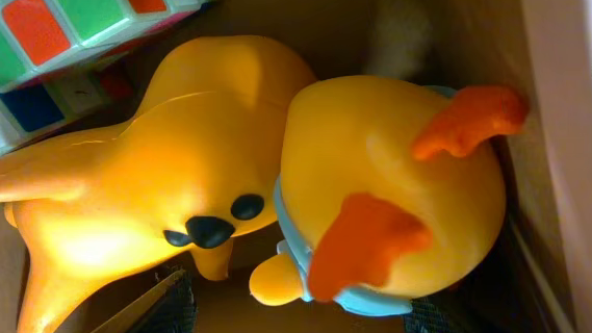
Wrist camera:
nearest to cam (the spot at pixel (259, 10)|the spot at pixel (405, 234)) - the spot at pixel (405, 234)
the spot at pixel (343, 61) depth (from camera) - 12 centimetres
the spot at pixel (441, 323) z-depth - 7 centimetres
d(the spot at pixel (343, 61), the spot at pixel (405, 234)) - 8 centimetres
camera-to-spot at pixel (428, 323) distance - 8 centimetres
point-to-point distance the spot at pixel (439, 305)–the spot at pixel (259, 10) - 11 centimetres
